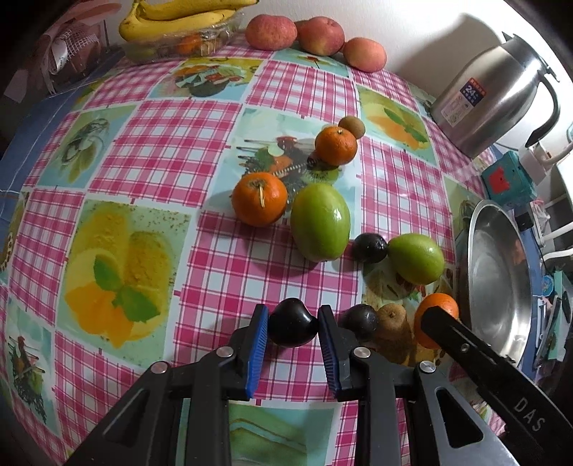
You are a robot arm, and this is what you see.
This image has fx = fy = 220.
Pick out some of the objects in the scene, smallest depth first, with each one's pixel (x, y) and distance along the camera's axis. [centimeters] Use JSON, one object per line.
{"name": "green oval fruit", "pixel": [320, 220], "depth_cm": 12.6}
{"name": "brown round fruit", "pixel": [392, 317], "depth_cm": 13.5}
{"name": "green oval fruit", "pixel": [417, 257], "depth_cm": 13.9}
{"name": "brown round fruit", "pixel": [336, 146], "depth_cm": 15.7}
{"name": "brown round fruit", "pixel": [353, 124], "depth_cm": 17.6}

